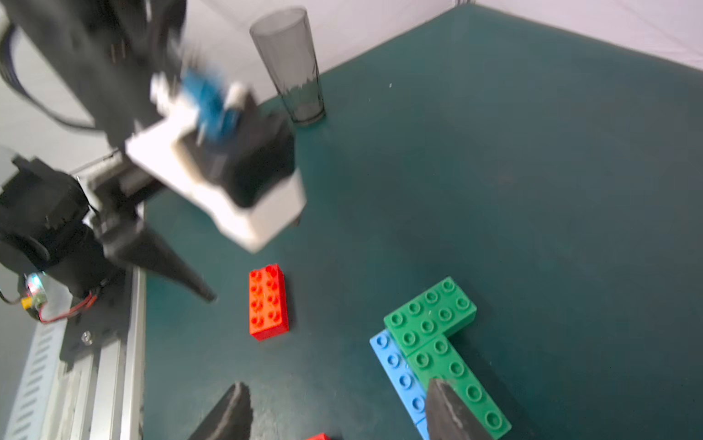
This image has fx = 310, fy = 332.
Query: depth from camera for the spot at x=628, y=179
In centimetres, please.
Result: approximately 35.4 cm
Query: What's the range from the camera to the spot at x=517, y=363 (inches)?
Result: approximately 9.9 in
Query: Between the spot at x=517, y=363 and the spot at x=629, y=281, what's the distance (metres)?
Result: approximately 0.126 m
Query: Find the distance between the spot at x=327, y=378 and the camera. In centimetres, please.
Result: approximately 26.2 cm
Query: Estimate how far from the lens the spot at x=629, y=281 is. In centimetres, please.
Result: approximately 28.5 cm
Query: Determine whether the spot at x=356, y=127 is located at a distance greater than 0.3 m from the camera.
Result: yes
